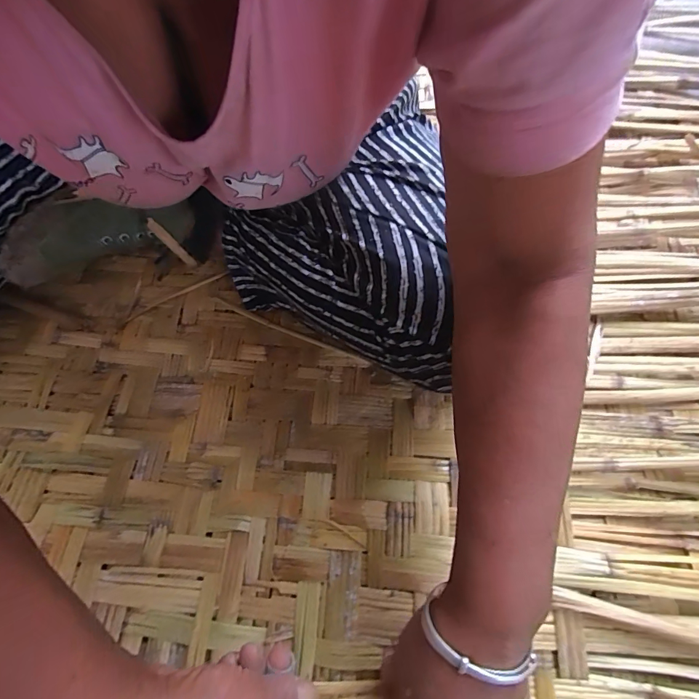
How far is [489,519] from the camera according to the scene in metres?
0.215

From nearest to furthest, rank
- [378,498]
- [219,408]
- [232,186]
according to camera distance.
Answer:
[232,186], [378,498], [219,408]

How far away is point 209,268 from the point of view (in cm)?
45.5

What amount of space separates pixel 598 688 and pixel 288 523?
10.91 inches

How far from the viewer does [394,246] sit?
29.9cm

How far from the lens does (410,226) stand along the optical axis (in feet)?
1.003

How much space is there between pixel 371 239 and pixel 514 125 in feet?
0.496

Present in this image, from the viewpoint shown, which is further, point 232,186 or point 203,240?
point 203,240

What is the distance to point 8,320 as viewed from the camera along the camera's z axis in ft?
1.465

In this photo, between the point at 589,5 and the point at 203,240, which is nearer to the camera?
the point at 589,5

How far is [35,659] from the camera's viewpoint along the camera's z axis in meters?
0.176

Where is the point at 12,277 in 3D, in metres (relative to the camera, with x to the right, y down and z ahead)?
(-0.340, -0.073, 0.391)

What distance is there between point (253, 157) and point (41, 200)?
271mm

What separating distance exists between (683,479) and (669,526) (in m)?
0.049

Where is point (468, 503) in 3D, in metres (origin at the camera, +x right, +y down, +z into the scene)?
(0.070, 0.091, 0.229)

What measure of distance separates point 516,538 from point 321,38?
10.85 inches

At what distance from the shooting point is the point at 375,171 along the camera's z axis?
0.328 meters

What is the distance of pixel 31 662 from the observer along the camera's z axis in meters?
0.175

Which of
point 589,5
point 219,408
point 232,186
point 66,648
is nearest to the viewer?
point 589,5

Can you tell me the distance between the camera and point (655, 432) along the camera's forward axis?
0.373m

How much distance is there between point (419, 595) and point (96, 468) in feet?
1.049

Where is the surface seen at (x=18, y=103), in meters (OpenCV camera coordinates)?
(-0.177, -0.131, 0.207)

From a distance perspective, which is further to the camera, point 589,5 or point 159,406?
point 159,406
